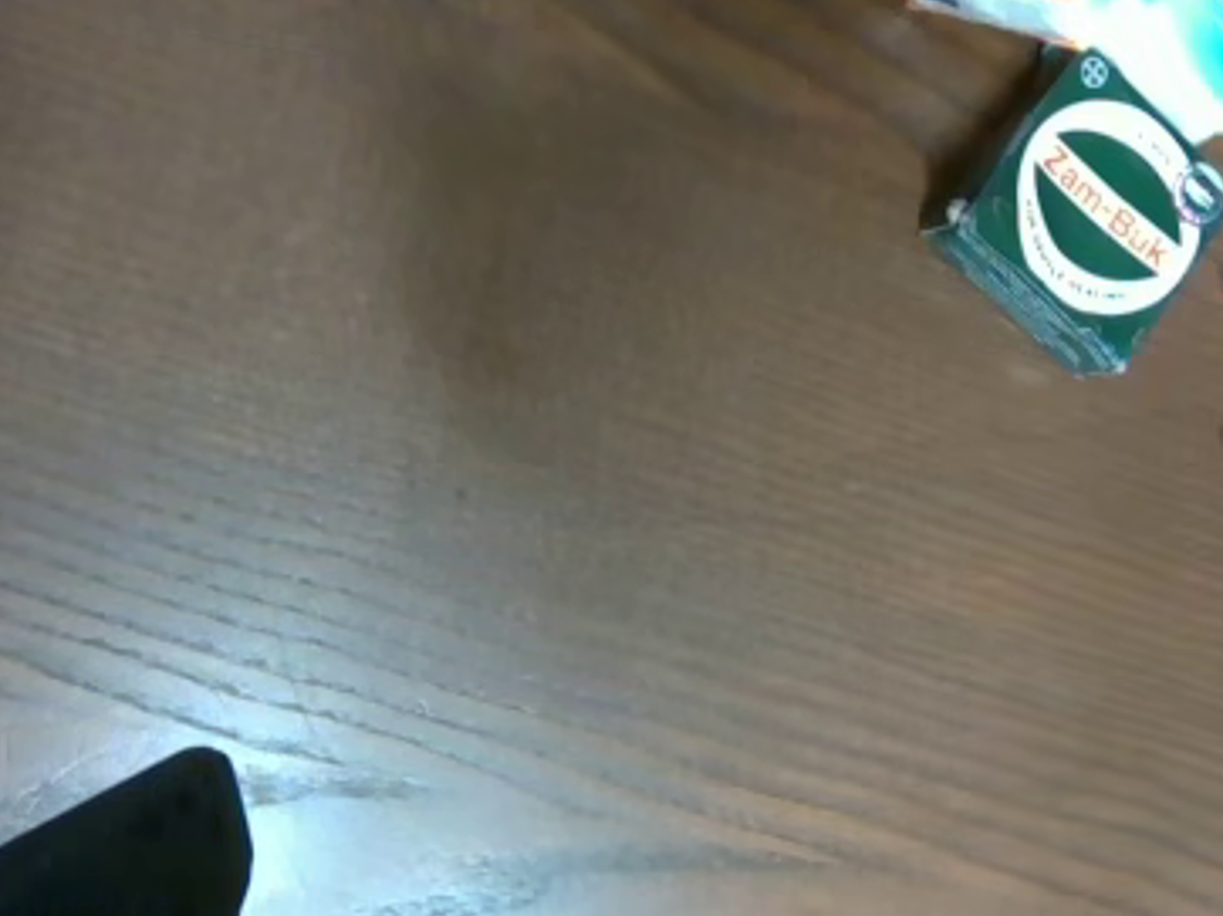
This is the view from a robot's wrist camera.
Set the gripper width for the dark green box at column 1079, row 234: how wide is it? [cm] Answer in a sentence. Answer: The span of the dark green box at column 1079, row 234 from edge to edge is 6.1 centimeters.
